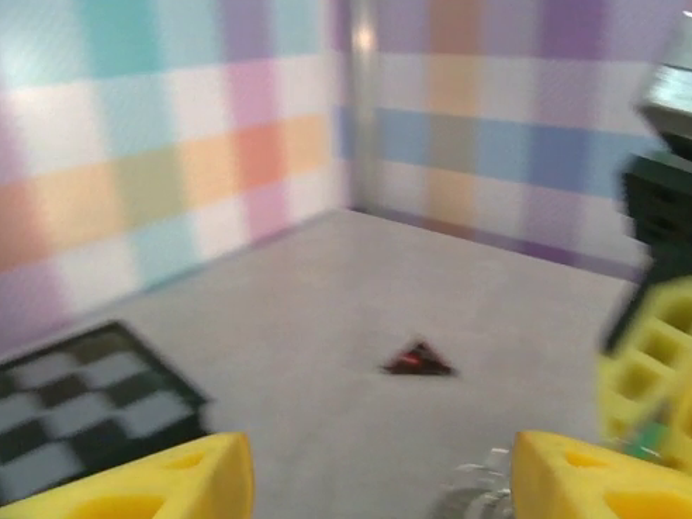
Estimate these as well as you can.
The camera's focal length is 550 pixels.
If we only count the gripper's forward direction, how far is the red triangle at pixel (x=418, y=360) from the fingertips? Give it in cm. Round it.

about 36 cm

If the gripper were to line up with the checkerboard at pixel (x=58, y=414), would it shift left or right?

left

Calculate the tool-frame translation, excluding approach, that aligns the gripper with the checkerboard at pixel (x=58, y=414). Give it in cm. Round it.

24 cm to the left, then 22 cm down

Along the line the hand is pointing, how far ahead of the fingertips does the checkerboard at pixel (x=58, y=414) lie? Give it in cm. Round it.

about 25 cm

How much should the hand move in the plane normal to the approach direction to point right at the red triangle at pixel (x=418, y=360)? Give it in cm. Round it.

4 cm to the right, then 25 cm down

